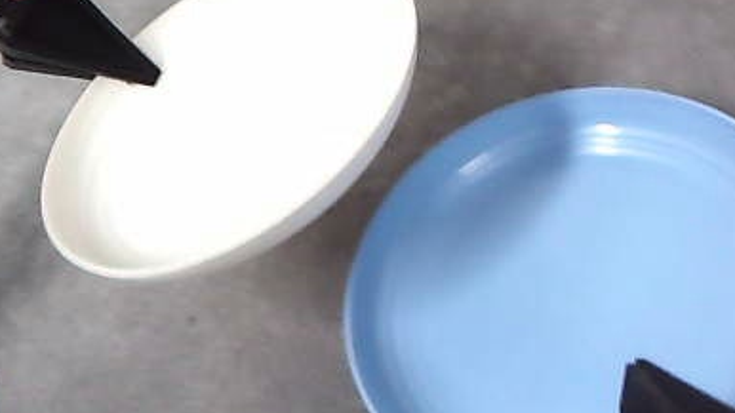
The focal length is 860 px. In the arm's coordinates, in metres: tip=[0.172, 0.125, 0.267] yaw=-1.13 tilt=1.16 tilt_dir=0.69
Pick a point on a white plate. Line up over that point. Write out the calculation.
White plate: pixel (237, 113)
Spot straight below the gripper: below the image
Offset right in the image ≈ -0.125 m
Offset up in the image ≈ 0.253 m
Image right, in the arm's axes = (cos(yaw), sin(yaw)) = (cos(-1.13), sin(-1.13)) = (0.427, -0.904)
Image up, in the arm's axes = (-sin(yaw), cos(yaw)) = (0.904, 0.427)
Move = offset right × image right + offset up × image up = -0.125 × (0.427, -0.904) + 0.253 × (0.904, 0.427) = (0.175, 0.221) m
New position = tip + move = (0.172, 0.125) + (0.175, 0.221) = (0.347, 0.346) m
Distance to move = √(0.175² + 0.221²) = 0.282 m
Lined up already (within 0.02 m)? 0.282 ≥ 0.02, so no
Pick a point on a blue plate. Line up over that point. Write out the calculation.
Blue plate: pixel (595, 292)
Spot straight below the gripper: below the image
Offset right in the image ≈ 0.010 m
Offset up in the image ≈ 0.155 m
Image right, in the arm's axes = (cos(yaw), sin(yaw)) = (cos(-1.13), sin(-1.13)) = (0.427, -0.904)
Image up, in the arm's axes = (-sin(yaw), cos(yaw)) = (0.904, 0.427)
Move = offset right × image right + offset up × image up = 0.010 × (0.427, -0.904) + 0.155 × (0.904, 0.427) = (0.144, 0.057) m
New position = tip + move = (0.172, 0.125) + (0.144, 0.057) = (0.316, 0.182) m
Distance to move = √(0.144² + 0.057²) = 0.155 m
Lined up already (within 0.02 m)? 0.155 ≥ 0.02, so no
